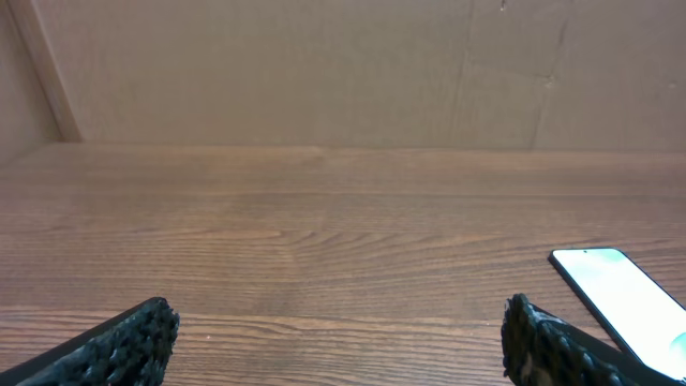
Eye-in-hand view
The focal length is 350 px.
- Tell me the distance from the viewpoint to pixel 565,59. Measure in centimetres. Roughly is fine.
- Roughly 54 centimetres.
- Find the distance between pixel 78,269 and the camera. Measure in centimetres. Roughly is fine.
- Roughly 35 centimetres.
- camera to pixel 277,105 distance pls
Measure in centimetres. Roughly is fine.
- Roughly 60 centimetres.
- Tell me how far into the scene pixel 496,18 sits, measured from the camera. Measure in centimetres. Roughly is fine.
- Roughly 52 centimetres.
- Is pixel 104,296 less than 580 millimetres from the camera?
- Yep.
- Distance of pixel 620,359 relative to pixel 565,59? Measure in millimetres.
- Roughly 616 millimetres.
